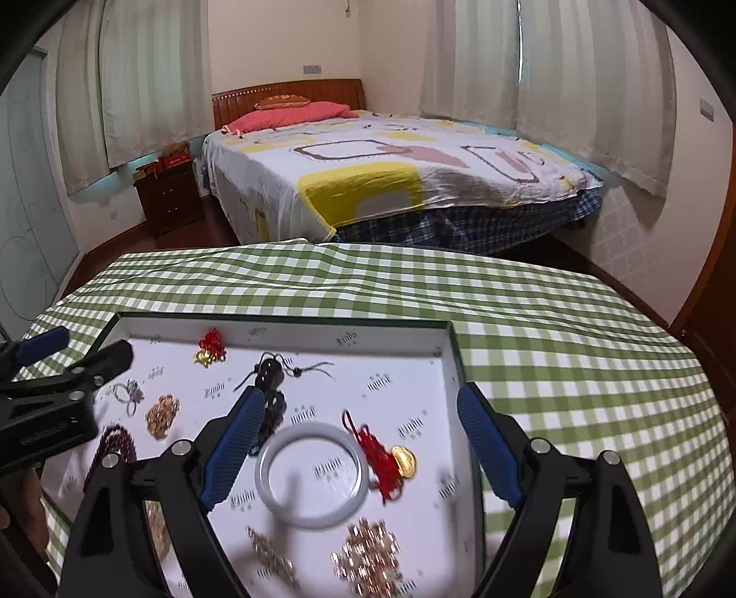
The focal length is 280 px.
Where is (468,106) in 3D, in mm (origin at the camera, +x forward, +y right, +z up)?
(1257, 658, 1265)

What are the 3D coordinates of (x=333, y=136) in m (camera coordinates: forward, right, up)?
(0.726, -0.076, 0.541)

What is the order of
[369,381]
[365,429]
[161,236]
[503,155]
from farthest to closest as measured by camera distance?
[161,236], [503,155], [369,381], [365,429]

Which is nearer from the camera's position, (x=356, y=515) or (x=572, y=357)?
(x=356, y=515)

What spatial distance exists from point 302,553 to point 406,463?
83 millimetres

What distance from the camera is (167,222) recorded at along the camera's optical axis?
162.5cm

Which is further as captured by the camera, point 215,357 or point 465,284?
point 465,284

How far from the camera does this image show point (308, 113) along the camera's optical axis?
1.57 meters

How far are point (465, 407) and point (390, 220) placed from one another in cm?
40.2

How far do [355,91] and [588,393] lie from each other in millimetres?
2867

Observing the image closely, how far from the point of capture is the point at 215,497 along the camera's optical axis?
0.06 m

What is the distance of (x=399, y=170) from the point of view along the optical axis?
42.1cm

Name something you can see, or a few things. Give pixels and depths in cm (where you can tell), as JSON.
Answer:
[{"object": "shallow white tray", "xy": [448, 363], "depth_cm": 19.1}, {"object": "white bangle", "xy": [313, 476]}]

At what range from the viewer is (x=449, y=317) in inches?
9.40

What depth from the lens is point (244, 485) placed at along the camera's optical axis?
14.3 centimetres

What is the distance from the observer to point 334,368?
0.692ft

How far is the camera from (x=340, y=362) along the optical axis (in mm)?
215

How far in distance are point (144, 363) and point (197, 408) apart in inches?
3.62
